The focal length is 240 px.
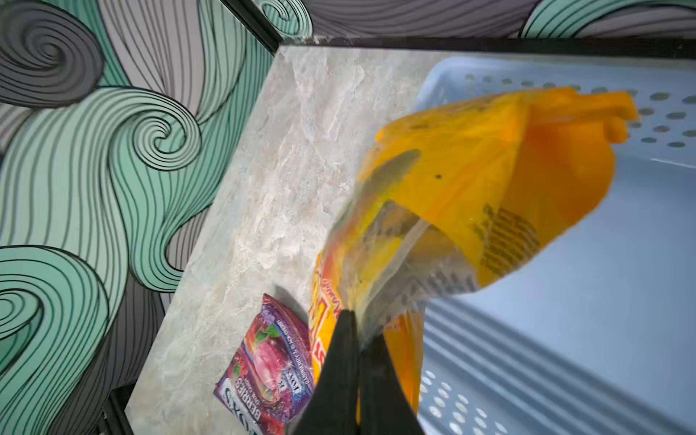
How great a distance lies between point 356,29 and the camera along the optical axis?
37.9cm

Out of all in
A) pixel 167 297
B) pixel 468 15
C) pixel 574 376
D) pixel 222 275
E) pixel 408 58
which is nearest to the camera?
pixel 574 376

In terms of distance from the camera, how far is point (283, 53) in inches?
19.43

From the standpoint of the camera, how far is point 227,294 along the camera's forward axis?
38.4cm

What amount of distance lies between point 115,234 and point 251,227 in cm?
24.2

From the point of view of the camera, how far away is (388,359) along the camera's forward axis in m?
0.070

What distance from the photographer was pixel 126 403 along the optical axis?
0.463 meters

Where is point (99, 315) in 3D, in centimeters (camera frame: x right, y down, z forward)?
(-44.3, 16.8, 43.5)

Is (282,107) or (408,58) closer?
(408,58)

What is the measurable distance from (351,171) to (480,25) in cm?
21.9

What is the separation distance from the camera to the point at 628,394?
17.3 centimetres

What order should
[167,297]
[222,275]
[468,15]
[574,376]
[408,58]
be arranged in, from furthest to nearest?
[167,297] → [222,275] → [408,58] → [468,15] → [574,376]

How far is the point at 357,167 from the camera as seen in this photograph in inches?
13.35

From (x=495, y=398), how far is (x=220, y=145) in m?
0.556

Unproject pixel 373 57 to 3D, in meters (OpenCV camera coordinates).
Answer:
(0.040, -0.227, 0.376)

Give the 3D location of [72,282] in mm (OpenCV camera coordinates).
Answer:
(-444, 101, 393)

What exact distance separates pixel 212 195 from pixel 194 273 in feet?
0.520

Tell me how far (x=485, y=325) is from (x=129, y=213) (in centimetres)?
55.3

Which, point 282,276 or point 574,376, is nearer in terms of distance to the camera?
point 574,376

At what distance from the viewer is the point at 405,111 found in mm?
332

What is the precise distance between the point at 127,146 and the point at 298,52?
0.334 m

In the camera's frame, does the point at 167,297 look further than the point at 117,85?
Yes

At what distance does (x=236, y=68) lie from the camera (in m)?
0.471
